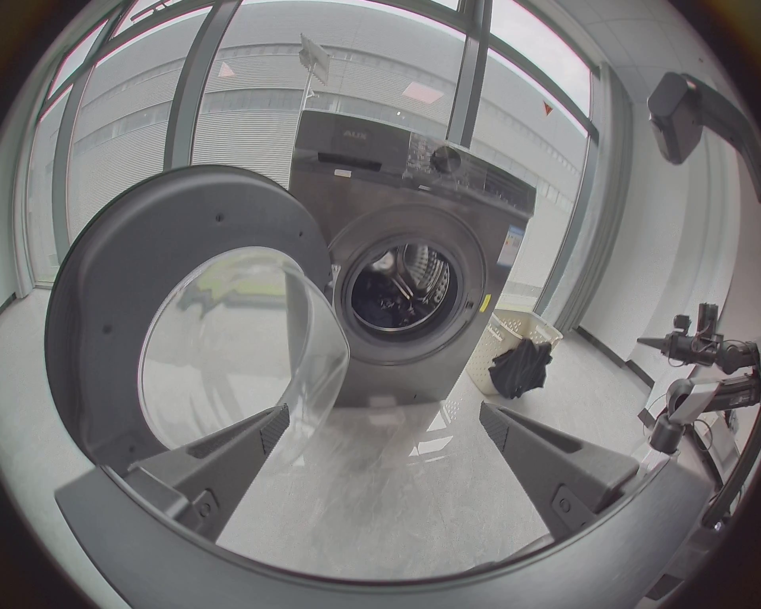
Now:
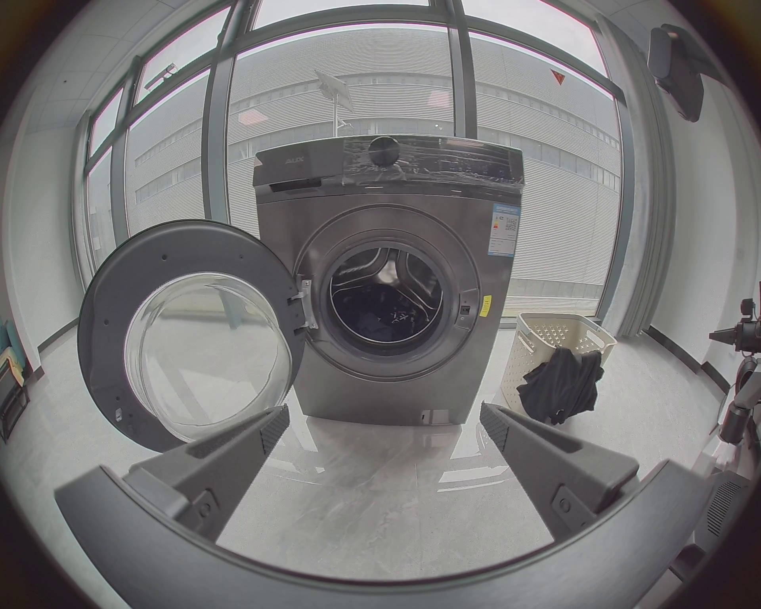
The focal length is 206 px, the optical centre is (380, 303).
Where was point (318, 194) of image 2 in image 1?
[372, 179]
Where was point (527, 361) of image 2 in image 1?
[495, 347]
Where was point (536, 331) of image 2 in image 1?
[503, 323]
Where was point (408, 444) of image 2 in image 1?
[402, 423]
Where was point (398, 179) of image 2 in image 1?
[451, 187]
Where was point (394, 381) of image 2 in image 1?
[399, 366]
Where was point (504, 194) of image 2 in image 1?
[518, 219]
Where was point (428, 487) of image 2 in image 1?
[428, 459]
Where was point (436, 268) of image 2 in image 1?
[458, 269]
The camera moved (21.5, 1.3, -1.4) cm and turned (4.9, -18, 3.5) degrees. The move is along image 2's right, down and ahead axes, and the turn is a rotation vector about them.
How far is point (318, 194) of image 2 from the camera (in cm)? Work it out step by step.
Same point in image 1: (372, 179)
Lens distortion: too large to triangulate
Depth: about 38.1 cm
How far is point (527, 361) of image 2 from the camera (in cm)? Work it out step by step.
Same point in image 1: (495, 347)
Lens distortion: too large to triangulate
Depth: about 60.2 cm
